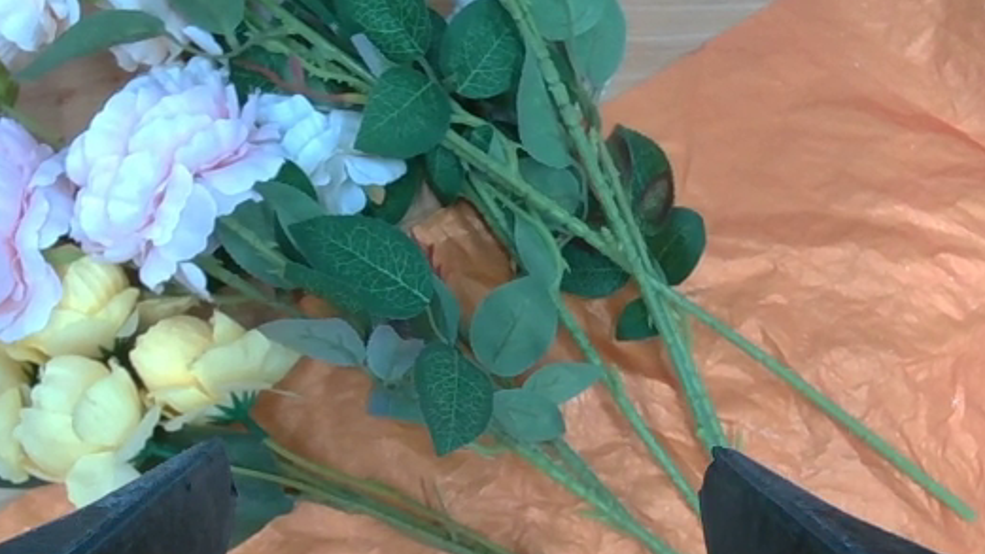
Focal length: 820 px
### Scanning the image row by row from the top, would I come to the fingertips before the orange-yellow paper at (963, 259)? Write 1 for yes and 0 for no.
0

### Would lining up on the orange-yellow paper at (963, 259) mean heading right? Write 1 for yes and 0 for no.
1

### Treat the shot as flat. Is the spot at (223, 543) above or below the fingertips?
below

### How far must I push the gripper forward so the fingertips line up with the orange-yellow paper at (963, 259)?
186 millimeters

